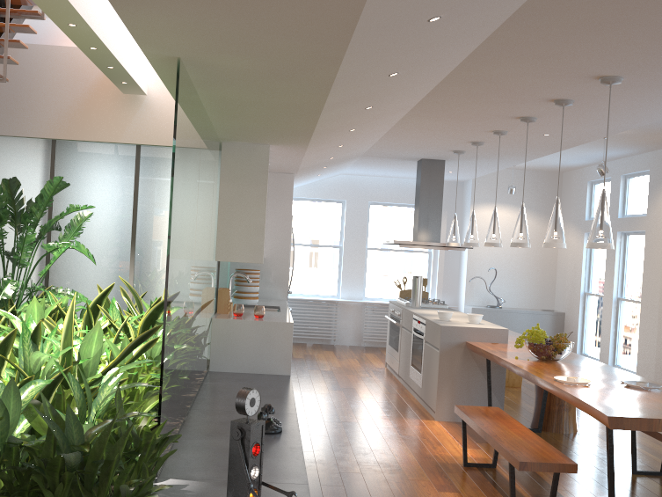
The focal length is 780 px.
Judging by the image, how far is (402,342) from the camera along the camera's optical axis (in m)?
8.62

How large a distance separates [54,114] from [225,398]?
3.18 m

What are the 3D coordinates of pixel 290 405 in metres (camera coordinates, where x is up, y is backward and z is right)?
(-1.06, -5.27, -0.27)

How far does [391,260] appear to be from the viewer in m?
11.8

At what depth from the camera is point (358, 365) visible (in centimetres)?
970

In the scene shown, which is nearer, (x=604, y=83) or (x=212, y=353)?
(x=604, y=83)

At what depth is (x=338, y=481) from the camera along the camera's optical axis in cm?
484

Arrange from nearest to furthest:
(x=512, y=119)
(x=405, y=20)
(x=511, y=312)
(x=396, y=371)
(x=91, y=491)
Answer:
(x=91, y=491) < (x=405, y=20) < (x=512, y=119) < (x=396, y=371) < (x=511, y=312)

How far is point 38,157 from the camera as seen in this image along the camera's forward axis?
693cm

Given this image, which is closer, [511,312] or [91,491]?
[91,491]

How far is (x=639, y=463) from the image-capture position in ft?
19.0

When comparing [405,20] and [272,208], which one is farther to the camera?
[272,208]

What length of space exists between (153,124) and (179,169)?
342cm

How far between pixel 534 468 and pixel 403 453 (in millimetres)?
1617

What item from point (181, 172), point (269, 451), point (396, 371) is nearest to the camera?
point (181, 172)

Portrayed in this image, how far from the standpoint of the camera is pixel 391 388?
324 inches

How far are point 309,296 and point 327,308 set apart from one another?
1.07ft

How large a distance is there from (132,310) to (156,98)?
6.21ft

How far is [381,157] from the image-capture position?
9.15m

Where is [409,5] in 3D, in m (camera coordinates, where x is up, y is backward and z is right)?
(0.86, -2.79, 0.28)

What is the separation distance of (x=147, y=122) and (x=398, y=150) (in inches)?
110

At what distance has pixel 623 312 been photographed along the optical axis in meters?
9.31

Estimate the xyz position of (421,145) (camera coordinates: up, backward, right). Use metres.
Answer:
(1.03, -7.90, 0.91)
